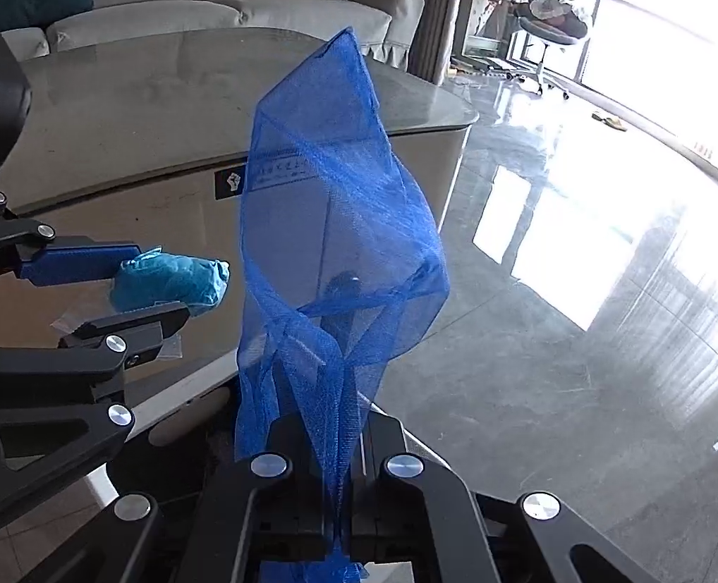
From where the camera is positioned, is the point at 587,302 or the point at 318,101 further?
the point at 587,302

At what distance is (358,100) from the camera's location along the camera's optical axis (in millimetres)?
101

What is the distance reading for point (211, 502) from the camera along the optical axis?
68 mm

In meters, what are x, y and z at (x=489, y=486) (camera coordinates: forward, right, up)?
(0.567, 0.193, -0.284)

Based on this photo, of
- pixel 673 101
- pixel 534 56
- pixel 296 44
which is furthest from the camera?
pixel 534 56

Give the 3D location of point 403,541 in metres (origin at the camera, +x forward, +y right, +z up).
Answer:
(0.070, 0.009, -0.046)

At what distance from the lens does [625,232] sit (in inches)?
51.26

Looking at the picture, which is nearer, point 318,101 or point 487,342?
point 318,101

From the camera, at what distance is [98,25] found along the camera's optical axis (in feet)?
3.40

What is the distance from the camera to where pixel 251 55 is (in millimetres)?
608

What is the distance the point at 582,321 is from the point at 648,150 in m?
2.29

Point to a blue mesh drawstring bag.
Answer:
(330, 237)

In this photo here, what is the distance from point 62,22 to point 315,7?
40.40 inches

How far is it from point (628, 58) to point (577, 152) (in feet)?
6.11

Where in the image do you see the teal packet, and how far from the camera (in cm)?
(168, 283), 17.5 cm

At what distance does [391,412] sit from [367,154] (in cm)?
59.0

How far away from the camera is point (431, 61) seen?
2029mm

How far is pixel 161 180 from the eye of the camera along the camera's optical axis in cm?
29.6

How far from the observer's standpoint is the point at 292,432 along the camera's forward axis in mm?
94
